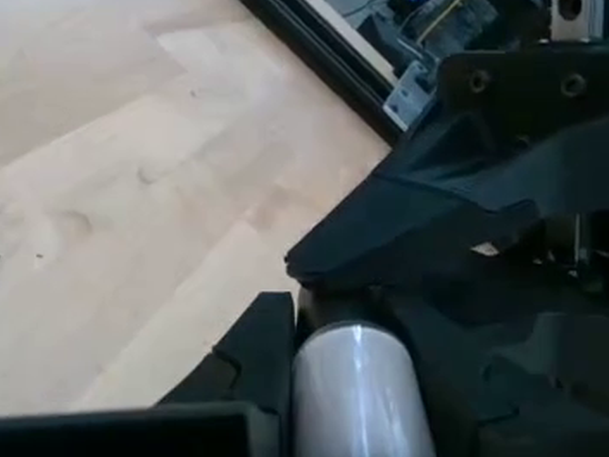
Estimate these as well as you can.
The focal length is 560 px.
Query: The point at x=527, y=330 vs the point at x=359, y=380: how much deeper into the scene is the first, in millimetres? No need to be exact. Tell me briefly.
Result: I'd say 53 mm.
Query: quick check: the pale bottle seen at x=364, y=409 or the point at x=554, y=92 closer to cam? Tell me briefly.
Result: The pale bottle seen at x=364, y=409 sits closer.
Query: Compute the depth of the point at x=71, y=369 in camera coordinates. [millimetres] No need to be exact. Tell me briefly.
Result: Estimated at 210 mm.
